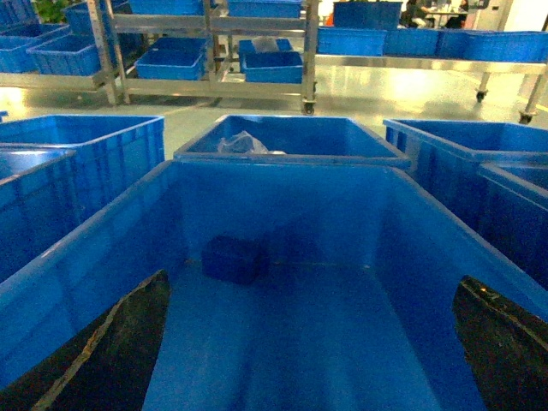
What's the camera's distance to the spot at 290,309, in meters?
Looks like 0.434 m.
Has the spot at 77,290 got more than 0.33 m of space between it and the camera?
No
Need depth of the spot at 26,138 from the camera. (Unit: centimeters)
Roughly 83.2 cm from the viewpoint.
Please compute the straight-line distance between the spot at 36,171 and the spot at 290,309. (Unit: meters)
I get 0.367 m.
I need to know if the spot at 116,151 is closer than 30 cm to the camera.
No
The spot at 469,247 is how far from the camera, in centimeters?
I'd estimate 27.0 cm.
